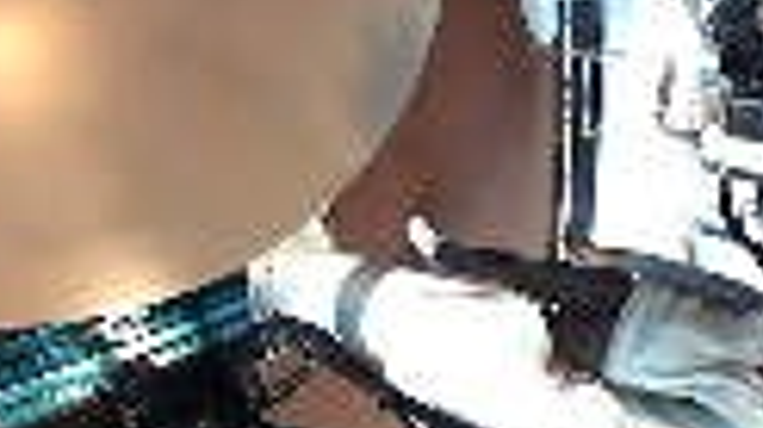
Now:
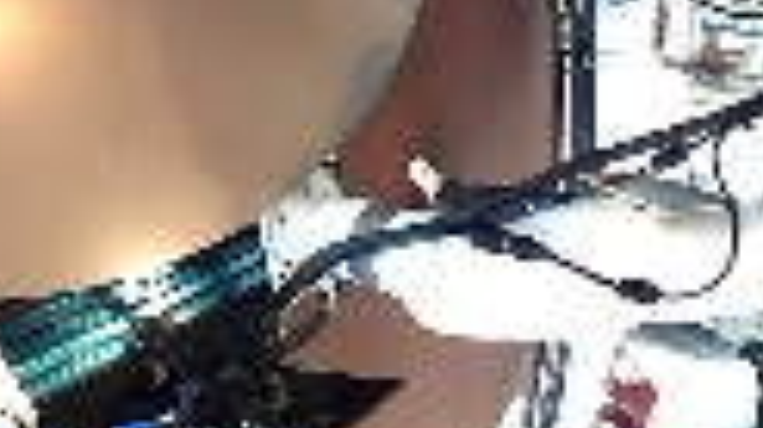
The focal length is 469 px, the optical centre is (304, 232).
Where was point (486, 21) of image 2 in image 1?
[491, 80]
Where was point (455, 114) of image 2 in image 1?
[455, 170]
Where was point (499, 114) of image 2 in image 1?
[499, 174]
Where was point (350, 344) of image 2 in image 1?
[332, 404]
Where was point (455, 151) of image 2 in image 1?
[453, 209]
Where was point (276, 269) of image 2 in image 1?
[260, 321]
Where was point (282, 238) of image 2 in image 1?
[269, 289]
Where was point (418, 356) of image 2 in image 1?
[403, 422]
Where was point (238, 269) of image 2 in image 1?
[222, 318]
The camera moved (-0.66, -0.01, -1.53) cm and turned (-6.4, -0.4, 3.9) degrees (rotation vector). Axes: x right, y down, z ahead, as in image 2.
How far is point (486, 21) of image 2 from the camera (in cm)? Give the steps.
In image 1: (491, 80)
Lens distortion: too large to triangulate
Depth ~ 212.5 cm
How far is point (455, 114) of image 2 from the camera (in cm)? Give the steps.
In image 1: (455, 170)
Lens distortion: small
With the camera's turn undone = (455, 170) rotated by (6.4, 0.4, -3.9) degrees = (456, 105)
Parallax in y = 105 - 114 = -9 px, too small to triangulate
Depth ~ 208.3 cm
